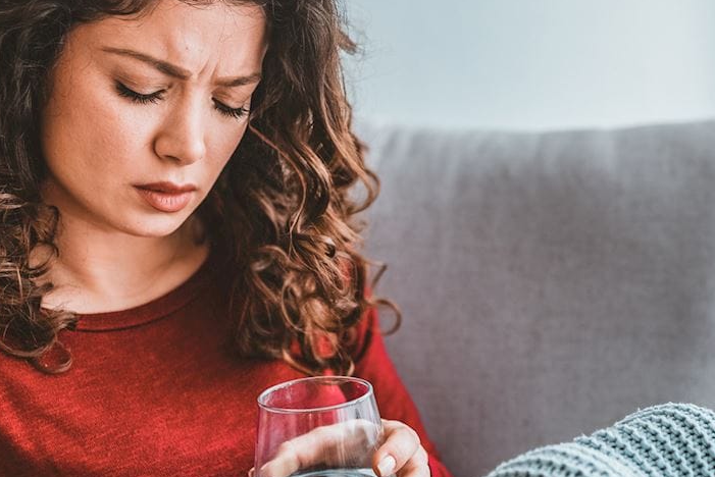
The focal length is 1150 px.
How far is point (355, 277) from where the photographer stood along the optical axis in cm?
129

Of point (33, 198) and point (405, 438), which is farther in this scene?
point (33, 198)

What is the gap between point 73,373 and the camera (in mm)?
1077

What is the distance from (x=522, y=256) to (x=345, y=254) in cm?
22

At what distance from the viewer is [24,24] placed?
102 centimetres

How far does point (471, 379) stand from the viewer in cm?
134

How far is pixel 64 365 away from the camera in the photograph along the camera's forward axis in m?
1.07

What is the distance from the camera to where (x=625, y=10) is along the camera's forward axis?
178cm

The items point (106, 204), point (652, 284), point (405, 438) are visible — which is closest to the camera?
point (405, 438)

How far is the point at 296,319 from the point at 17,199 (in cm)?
29

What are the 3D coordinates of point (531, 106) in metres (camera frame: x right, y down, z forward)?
(0.28, -0.21, 1.81)

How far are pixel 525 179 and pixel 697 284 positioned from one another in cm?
24

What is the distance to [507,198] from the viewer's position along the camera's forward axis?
1.38 meters

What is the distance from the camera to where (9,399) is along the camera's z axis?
104 cm

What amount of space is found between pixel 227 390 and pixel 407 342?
30 cm

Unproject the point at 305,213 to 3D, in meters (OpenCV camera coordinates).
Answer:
(-0.05, -0.03, 1.23)

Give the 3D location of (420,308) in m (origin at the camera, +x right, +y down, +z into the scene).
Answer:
(0.08, 0.08, 1.38)

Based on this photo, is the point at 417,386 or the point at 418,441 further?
the point at 417,386

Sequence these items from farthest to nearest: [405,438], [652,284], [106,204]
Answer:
1. [652,284]
2. [106,204]
3. [405,438]

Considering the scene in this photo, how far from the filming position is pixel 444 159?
1442mm

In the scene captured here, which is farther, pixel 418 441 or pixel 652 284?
pixel 652 284

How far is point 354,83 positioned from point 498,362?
1.68 ft

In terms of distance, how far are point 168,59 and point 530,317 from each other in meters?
0.54
